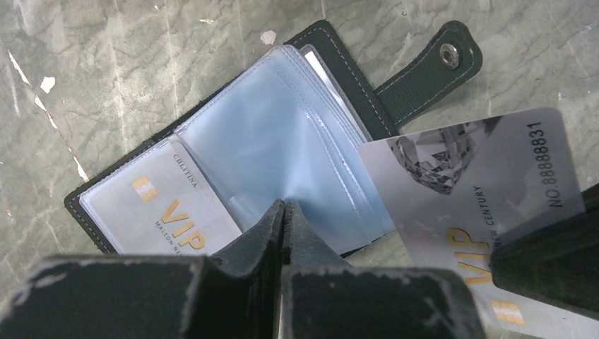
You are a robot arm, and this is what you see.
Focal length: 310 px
Question: Which side of the image would the silver credit card @ (x=466, y=183) move toward on its way to the card holder @ (x=353, y=81), the left or the right?
a. right
b. left
Answer: b. left

Question: With the card holder @ (x=353, y=81) as the destination, does the silver credit card @ (x=466, y=183) travel closer to the camera or farther from the camera?
a. farther
b. closer
Answer: a. farther

